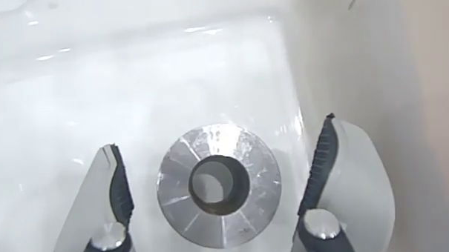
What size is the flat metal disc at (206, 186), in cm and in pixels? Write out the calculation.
Actual span ≈ 3.9 cm
Endpoints: (156, 186), (281, 186)
Span in the image = 281 - 156 = 125 px
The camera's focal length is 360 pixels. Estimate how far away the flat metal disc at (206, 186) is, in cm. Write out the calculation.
Distance = focal length * actual span / span in the image = 360 * 3.9 / 125 = 11.2 cm
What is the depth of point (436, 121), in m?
0.083
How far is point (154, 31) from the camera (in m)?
0.162
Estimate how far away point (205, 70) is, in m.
0.163
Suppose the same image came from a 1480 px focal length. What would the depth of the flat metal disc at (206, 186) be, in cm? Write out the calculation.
Distance = focal length * actual span / span in the image = 1480 * 3.9 / 125 = 46.2 cm
